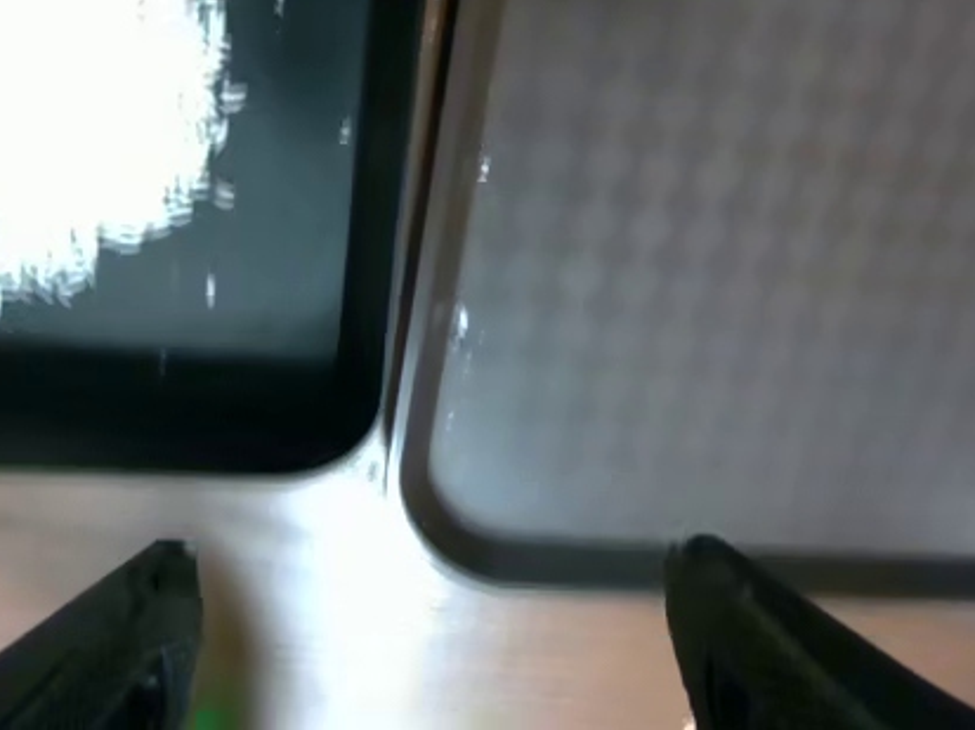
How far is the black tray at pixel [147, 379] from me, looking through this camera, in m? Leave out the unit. 0.222
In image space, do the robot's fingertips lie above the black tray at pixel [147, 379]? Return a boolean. false
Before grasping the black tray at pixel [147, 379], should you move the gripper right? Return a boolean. false
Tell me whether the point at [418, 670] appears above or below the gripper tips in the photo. below
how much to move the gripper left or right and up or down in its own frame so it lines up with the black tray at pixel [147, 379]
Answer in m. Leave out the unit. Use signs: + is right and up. [-0.081, -0.044]
